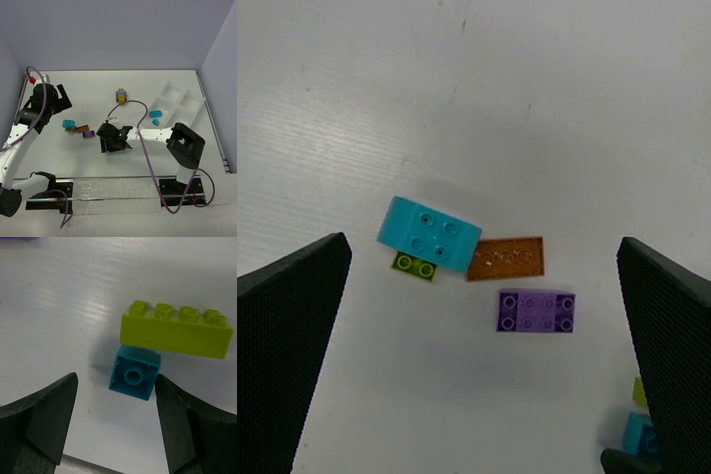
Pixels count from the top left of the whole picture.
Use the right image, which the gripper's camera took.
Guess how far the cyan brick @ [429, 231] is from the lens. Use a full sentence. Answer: The depth of the cyan brick @ [429, 231] is 0.297 m.
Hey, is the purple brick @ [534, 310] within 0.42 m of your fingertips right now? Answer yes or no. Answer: yes
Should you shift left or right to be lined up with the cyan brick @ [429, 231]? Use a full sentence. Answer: The side of the gripper that the cyan brick @ [429, 231] is on is the left.
